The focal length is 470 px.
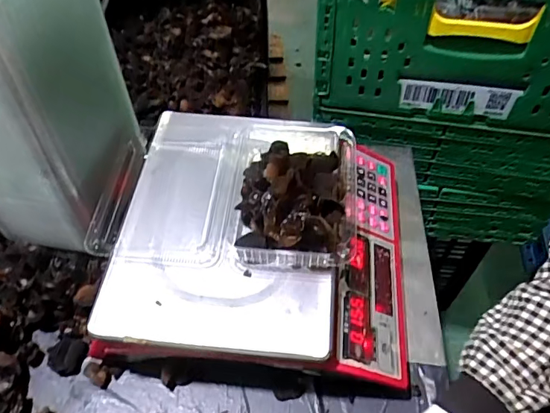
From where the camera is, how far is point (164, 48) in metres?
1.055

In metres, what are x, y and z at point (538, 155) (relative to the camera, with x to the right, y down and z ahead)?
(0.388, -0.075, 0.695)

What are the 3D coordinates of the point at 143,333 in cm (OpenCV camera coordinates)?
(-12.1, 11.7, 43.6)

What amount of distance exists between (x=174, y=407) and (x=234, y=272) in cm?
15.8

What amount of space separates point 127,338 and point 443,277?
0.959 m

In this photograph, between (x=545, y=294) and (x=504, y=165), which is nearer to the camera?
(x=545, y=294)

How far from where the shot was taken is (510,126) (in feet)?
2.166

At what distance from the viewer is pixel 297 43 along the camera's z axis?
2.228 metres

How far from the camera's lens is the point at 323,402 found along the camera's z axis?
0.495 m

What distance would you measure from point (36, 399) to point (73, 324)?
0.271 ft

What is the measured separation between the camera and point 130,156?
1.863ft

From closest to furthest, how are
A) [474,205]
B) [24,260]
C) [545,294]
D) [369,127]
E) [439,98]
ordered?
1. [545,294]
2. [24,260]
3. [439,98]
4. [369,127]
5. [474,205]

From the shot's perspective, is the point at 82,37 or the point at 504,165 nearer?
the point at 82,37

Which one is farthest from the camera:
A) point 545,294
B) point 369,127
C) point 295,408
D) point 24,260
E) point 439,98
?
point 369,127

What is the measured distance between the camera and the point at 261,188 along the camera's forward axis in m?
0.486

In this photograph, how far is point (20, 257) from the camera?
1.786 feet

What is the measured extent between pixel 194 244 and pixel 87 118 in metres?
0.240

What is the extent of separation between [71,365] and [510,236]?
2.468 feet

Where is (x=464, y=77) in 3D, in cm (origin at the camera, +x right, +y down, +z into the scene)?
(25.0, -16.9, 62.2)

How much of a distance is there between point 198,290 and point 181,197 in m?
0.114

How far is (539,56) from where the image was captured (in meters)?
0.573

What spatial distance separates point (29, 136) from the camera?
43.4 centimetres
